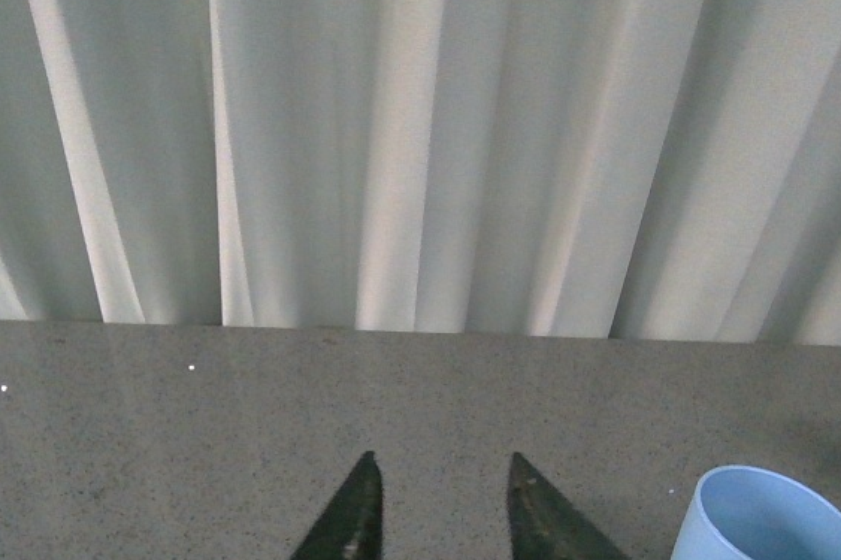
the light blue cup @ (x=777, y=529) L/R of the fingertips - Right.
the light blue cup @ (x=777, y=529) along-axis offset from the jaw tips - 0.161 m.
